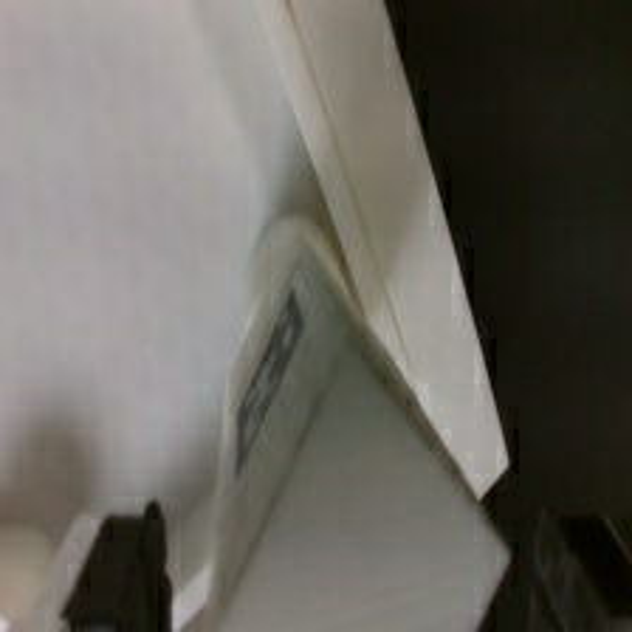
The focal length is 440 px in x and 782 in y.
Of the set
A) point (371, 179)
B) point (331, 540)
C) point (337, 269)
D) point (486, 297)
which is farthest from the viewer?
point (486, 297)

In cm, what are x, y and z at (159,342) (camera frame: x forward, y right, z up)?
(14.8, -5.3, -0.6)

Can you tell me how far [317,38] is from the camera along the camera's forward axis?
0.372ft

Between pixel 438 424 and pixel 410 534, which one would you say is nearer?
pixel 410 534

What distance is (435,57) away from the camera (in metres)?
0.148

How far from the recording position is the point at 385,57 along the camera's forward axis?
0.383ft

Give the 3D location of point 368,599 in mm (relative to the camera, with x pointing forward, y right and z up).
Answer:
(68, 7, -25)

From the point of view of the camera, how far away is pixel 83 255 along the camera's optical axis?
139mm

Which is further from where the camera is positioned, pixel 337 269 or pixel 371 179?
pixel 337 269

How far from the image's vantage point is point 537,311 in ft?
0.566

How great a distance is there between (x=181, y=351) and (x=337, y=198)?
0.063 metres

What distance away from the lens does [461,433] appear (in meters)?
0.144

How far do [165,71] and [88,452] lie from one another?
0.076m

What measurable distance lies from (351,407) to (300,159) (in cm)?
9.0

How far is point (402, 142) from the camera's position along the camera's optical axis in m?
0.122

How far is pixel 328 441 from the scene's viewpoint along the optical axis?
0.203 feet

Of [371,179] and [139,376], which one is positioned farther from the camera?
[139,376]

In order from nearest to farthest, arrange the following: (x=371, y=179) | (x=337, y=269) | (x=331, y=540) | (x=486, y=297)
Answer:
(x=331, y=540), (x=371, y=179), (x=337, y=269), (x=486, y=297)

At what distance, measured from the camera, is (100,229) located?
13.8 cm

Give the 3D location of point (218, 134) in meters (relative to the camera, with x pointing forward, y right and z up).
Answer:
(0.138, -0.032, 0.031)

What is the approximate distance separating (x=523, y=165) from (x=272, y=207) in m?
0.090

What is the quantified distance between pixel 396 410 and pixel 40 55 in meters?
0.120
